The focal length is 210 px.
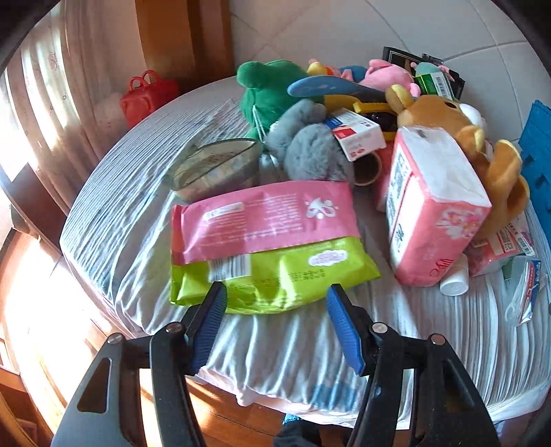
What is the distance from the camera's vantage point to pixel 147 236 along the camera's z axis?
19.9 centimetres

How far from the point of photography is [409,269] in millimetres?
138

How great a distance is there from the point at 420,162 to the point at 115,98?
1.421 metres

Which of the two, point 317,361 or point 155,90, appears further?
point 155,90

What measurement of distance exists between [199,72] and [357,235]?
0.900 meters

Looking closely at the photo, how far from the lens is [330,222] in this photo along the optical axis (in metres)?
0.158

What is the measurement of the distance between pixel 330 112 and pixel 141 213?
0.260 meters

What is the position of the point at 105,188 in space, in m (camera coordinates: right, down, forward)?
(-0.278, -0.072, 0.261)

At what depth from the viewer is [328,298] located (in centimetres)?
11.5

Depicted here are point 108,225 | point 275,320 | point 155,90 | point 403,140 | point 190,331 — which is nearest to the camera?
point 190,331

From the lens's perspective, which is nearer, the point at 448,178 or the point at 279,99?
the point at 448,178

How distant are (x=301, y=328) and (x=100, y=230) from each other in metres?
0.268

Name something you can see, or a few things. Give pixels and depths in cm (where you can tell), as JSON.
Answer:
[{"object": "green wipes pack", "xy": [276, 275], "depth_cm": 15.7}, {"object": "pink wipes pack", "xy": [265, 217], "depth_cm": 16.9}, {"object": "pink tissue pack", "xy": [434, 206], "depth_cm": 8.9}, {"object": "cloth-draped table", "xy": [276, 347], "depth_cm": 13.9}, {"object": "glass bowl", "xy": [217, 169]}]

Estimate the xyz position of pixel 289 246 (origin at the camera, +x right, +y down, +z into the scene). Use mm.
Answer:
(11, 11, 161)

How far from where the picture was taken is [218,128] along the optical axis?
13.29 inches

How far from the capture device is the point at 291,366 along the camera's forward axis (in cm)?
13.1

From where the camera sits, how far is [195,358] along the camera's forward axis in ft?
0.216

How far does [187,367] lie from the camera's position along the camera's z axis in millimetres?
60
